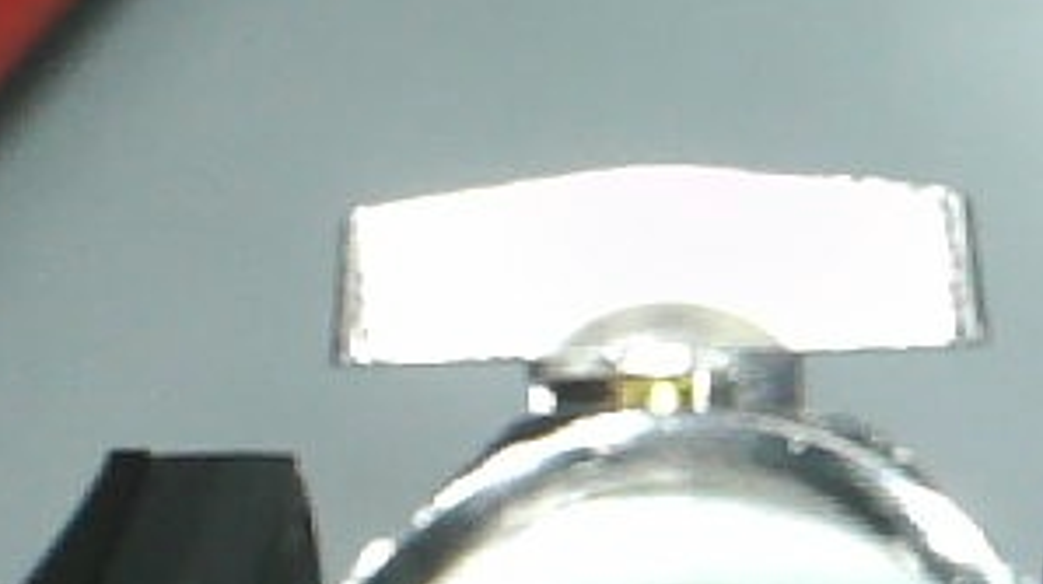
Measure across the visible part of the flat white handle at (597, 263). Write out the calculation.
Actual size ≈ 8.2 cm
Edge pixels: (343, 271), (972, 253)
Size in pixels = √((972 − 343)² + (271 − 253)²) = 629 px
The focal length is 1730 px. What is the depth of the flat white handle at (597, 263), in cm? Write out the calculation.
Depth = focal length × actual size ÷ size in pixels = 1730 × 8.2 ÷ 629 = 22.6 cm
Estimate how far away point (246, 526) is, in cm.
12.4
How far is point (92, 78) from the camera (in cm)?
131.4
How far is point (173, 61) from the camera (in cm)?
133.3
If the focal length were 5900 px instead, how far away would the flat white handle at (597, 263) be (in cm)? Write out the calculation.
Depth = focal length × actual size ÷ size in pixels = 5900 × 8.2 ÷ 629 = 76.9 cm
